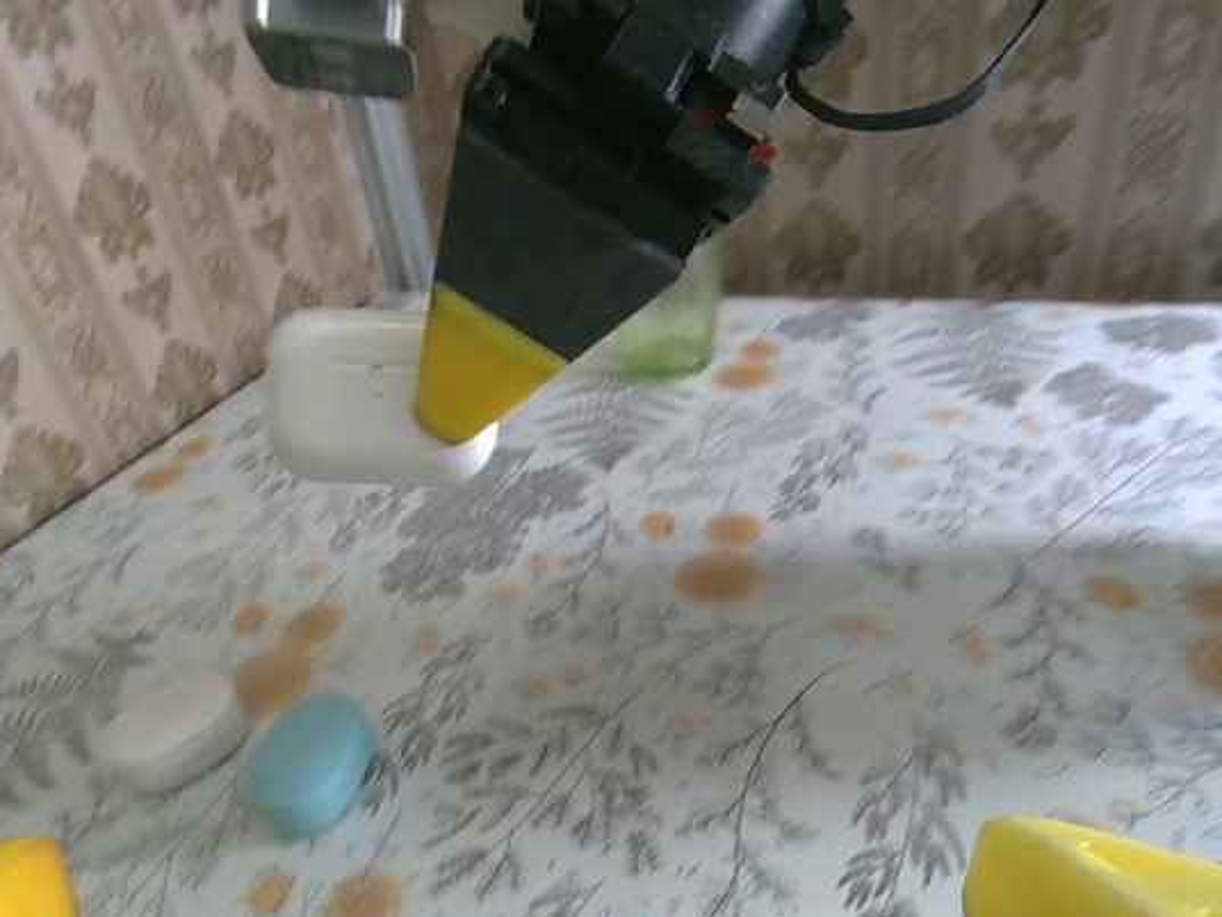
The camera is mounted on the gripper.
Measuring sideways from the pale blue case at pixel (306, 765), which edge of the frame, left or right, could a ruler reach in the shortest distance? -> left
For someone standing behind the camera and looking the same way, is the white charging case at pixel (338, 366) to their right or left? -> left
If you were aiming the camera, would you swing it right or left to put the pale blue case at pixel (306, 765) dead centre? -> left
